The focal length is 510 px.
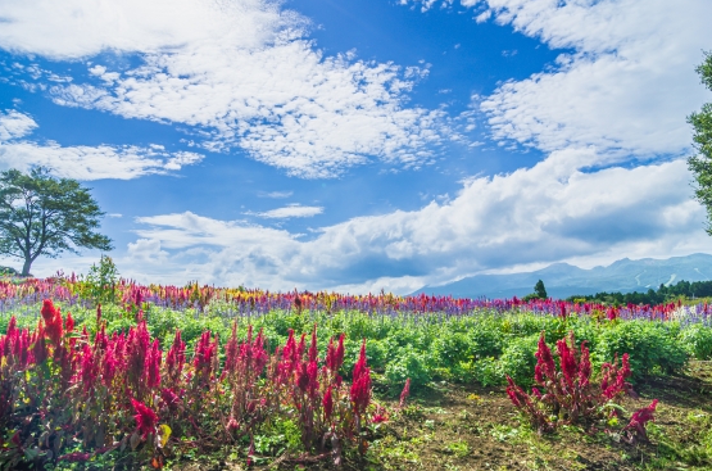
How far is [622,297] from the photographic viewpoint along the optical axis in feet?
71.1

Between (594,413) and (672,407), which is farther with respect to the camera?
(672,407)

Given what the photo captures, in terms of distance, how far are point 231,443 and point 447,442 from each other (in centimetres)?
188

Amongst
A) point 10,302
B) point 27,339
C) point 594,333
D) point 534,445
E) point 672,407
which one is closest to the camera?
point 27,339

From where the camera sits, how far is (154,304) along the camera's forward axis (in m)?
12.8

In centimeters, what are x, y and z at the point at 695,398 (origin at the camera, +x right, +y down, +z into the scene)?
(463, 222, 693)

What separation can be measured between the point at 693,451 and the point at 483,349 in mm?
3014

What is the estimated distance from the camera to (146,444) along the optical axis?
3583 mm

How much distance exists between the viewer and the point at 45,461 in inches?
140

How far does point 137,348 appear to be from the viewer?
380cm

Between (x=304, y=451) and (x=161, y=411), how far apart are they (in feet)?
3.85

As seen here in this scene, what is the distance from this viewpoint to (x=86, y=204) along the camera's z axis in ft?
151

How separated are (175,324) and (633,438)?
7225 millimetres

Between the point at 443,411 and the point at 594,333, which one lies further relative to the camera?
the point at 594,333

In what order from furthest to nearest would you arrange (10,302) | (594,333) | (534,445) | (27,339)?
(10,302), (594,333), (534,445), (27,339)

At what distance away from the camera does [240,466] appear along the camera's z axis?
12.1 feet

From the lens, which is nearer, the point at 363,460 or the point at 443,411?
the point at 363,460

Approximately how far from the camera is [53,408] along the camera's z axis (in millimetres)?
3744

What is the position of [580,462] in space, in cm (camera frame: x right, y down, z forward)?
(195, 197, 439)

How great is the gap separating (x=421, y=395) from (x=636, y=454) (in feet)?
7.17

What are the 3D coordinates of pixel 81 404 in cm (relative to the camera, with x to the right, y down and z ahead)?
(-199, 123, 361)

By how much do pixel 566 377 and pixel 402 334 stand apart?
151 inches

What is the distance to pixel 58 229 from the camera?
45167 millimetres
